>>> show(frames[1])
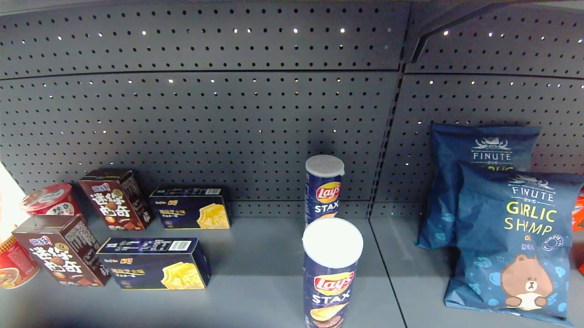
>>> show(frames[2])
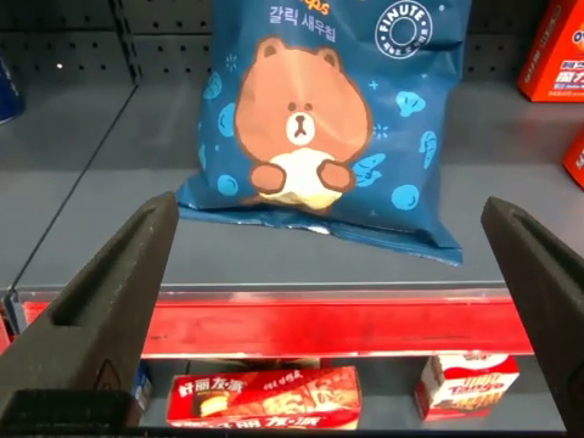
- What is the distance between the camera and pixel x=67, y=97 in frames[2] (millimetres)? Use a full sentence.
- Pixel x=67, y=97 in frames[2] has a depth from the camera of 399 millimetres.
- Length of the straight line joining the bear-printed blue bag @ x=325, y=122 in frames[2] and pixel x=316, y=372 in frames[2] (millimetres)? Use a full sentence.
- Measured in 3D, the distance from the bear-printed blue bag @ x=325, y=122 in frames[2] to pixel x=316, y=372 in frames[2] is 354 millimetres.
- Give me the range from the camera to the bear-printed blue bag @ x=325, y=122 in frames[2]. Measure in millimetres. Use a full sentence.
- The estimated depth of the bear-printed blue bag @ x=325, y=122 in frames[2] from the camera is 211 millimetres.
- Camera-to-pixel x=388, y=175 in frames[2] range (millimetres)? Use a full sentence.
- The z-distance from the camera to pixel x=388, y=175 in frames[2] is 222 millimetres.
